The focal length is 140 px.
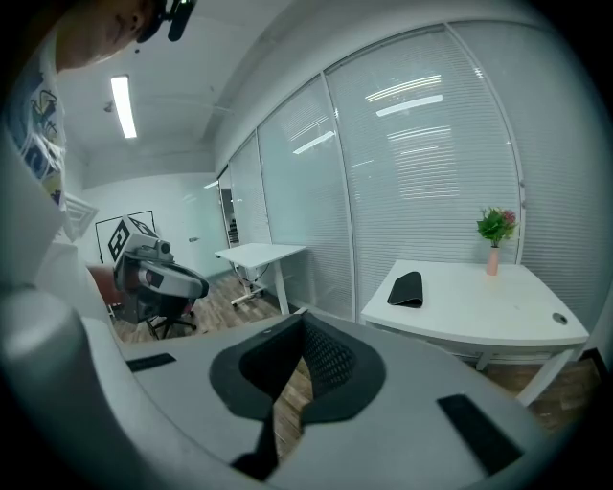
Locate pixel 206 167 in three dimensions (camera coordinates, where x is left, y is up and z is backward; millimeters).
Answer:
(2569, 1929, -3089)

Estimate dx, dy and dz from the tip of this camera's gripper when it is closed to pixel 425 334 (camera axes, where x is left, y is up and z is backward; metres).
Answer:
(-0.350, -0.214, -0.190)

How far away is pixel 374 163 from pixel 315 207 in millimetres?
618

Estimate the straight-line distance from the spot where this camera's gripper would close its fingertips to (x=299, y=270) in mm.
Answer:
1550

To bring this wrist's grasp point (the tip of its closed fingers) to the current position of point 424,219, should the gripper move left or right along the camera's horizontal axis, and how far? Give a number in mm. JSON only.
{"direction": "right", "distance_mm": 732}

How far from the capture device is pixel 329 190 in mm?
1162

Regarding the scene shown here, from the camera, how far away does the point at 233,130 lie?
7.322 feet

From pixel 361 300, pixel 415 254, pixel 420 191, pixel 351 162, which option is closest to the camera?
pixel 420 191

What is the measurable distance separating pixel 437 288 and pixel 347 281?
792 millimetres

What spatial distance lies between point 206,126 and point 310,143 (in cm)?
335.0

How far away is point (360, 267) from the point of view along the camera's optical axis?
1.10 metres

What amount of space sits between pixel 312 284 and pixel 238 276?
90.51 inches

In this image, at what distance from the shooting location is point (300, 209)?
4.711 ft

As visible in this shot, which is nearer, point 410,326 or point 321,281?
point 410,326

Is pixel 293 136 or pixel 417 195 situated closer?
pixel 417 195

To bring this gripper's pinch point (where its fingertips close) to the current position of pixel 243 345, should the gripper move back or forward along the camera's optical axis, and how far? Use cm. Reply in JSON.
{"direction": "back", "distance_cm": 5.0}

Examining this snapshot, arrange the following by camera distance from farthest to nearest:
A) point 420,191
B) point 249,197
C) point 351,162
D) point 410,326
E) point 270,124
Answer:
point 249,197, point 270,124, point 351,162, point 420,191, point 410,326

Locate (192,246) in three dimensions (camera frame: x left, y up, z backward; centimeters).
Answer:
(259.0, -12.5, -281.7)

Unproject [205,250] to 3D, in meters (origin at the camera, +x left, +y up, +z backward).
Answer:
(2.378, -0.221, -3.047)

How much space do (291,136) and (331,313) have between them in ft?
6.25

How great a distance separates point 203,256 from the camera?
9.851ft

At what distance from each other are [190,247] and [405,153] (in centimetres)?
391.1

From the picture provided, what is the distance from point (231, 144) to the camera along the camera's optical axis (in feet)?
7.71

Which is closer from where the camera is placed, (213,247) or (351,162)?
(351,162)

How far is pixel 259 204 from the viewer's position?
1.97 meters

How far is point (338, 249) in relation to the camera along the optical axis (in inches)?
47.79

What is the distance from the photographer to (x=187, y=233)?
2.75 metres
